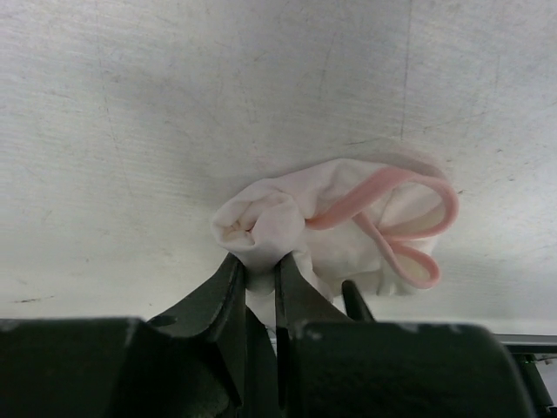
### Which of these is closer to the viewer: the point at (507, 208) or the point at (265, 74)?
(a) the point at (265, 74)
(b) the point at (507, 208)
(a) the point at (265, 74)

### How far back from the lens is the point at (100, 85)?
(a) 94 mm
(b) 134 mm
(a) 94 mm

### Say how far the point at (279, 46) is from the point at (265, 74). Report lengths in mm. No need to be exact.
9 mm

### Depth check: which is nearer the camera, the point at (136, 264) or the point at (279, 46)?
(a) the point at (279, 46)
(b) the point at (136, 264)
(a) the point at (279, 46)

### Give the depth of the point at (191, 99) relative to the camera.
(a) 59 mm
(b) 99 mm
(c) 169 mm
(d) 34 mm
(b) 99 mm

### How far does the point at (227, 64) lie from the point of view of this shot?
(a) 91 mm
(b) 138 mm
(a) 91 mm

